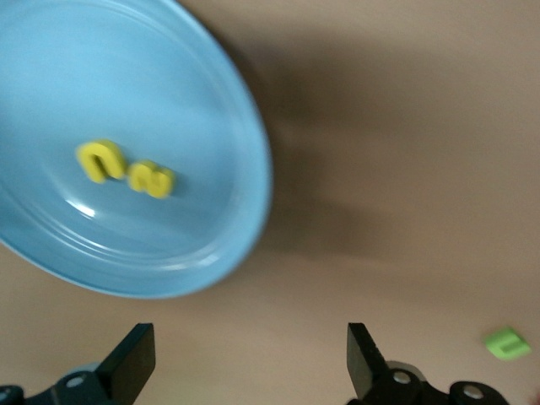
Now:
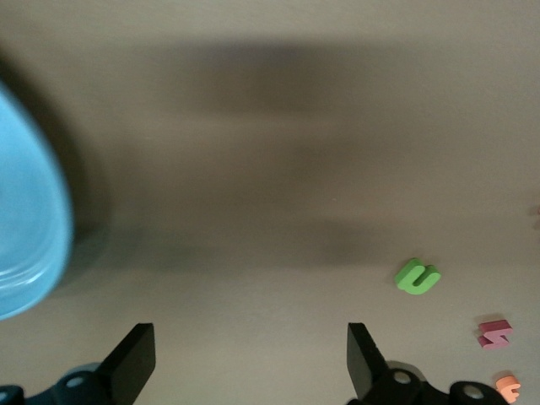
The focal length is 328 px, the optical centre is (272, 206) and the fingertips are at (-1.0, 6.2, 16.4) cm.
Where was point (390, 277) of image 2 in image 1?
[482, 338]
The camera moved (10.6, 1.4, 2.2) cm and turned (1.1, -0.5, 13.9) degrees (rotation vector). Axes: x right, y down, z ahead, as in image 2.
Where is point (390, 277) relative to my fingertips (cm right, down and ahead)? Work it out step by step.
Match in image 1: (482, 338)
Lens distortion: small
Without the rotation = (482, 338) rotated by (-1.1, 0.5, -13.9) degrees = (514, 291)
Parallax in x = 514 - 390 = 124 px
Pixels from centre = 514 - 272 = 242 px
Depth = (focal length * move right - pixels from centre * move ahead) / parallax = (328 * 10.6 - 242 * 2.2) / 124 = (3476.8 - 532.4) / 124 = 2944.4 / 124 = 23.7 cm
Right of the camera = (x - centre x) * depth / focal length = (390 - 272) * 23.7 / 328 = 8.5 cm
Down from the camera = (y - centre y) * depth / focal length = (277 - 206) * 23.7 / 328 = 5.1 cm
Offset = (right, down, depth) - fingertips = (8.5, 5.1, 23.7) - (-1.0, 6.2, 16.4) = (9.5, -1.1, 7.3) cm
Between the fingers? no
